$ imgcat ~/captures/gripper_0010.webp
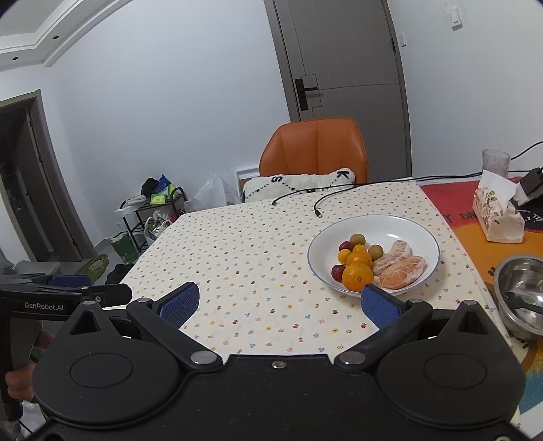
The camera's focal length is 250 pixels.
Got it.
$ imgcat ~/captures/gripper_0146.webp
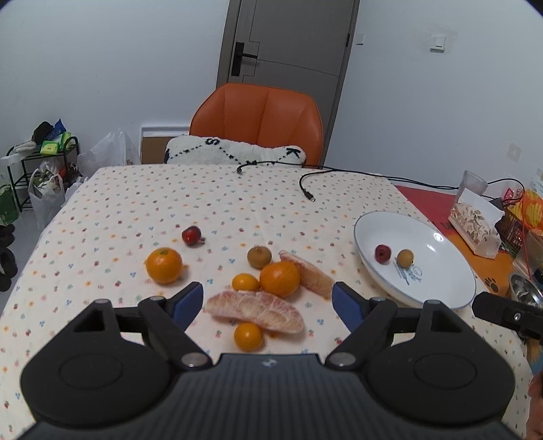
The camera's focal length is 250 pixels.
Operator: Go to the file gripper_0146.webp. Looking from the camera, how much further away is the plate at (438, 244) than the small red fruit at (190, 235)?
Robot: The gap is 2.3 inches.
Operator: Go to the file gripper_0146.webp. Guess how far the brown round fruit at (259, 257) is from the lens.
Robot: Roughly 11.2 inches.
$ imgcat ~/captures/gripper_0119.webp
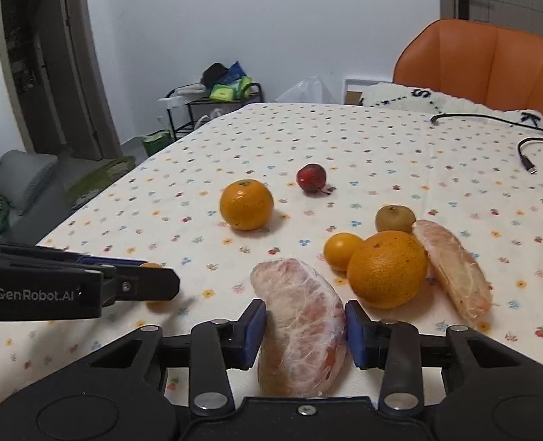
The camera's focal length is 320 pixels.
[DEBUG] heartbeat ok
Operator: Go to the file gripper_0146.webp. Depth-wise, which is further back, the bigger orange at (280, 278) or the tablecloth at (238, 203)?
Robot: Looks like the tablecloth.
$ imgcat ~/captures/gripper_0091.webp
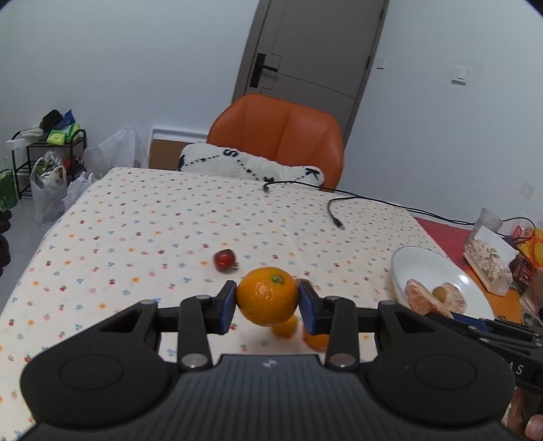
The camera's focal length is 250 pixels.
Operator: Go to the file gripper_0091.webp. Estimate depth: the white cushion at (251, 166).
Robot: The white cushion at (251, 166) sits about 31.4 inches away.
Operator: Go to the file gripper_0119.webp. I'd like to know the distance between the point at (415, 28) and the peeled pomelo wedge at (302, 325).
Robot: About 65.7 inches.
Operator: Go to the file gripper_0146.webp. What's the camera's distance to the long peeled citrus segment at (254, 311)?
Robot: 8.7 inches or so.
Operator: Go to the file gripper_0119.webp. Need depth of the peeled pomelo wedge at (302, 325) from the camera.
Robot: Estimated at 5.0 inches.
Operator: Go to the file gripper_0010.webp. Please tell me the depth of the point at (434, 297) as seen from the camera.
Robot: Somewhere near 11.8 inches.
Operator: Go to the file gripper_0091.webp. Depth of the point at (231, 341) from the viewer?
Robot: I'd estimate 8.2 inches.
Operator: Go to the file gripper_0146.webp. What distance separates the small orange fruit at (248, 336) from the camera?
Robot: Roughly 7.9 inches from the viewpoint.
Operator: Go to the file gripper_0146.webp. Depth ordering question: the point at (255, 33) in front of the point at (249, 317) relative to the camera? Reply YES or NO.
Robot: NO.
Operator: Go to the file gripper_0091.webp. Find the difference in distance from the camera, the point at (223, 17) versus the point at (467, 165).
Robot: Around 13.0 inches deeper.
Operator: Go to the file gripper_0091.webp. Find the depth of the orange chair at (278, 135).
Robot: I'd say 34.9 inches.
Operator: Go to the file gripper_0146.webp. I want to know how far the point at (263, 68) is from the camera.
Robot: Estimated at 56.9 inches.
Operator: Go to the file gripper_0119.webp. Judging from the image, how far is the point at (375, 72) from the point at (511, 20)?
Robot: approx 31.0 inches
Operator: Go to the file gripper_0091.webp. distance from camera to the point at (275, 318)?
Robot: It's about 5.3 inches away.
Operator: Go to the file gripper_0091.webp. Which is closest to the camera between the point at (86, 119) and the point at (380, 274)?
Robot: The closer one is the point at (380, 274).
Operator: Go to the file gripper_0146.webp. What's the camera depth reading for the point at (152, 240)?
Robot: Depth: 12.0 inches.
